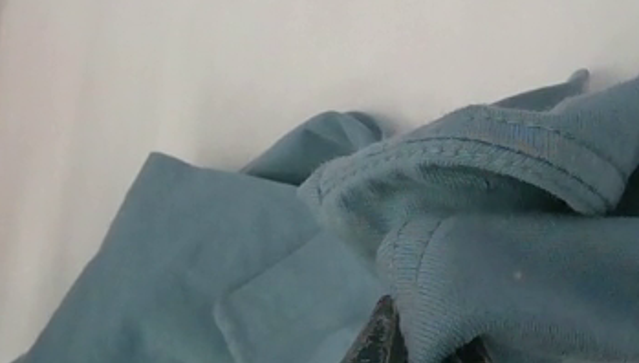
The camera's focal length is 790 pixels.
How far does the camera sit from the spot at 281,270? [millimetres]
342 millimetres.
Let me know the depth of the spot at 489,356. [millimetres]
113 millimetres.
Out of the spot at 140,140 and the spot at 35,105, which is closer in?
The spot at 140,140.
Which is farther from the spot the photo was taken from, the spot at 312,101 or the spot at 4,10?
The spot at 4,10.
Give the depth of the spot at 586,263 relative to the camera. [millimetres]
125 millimetres.
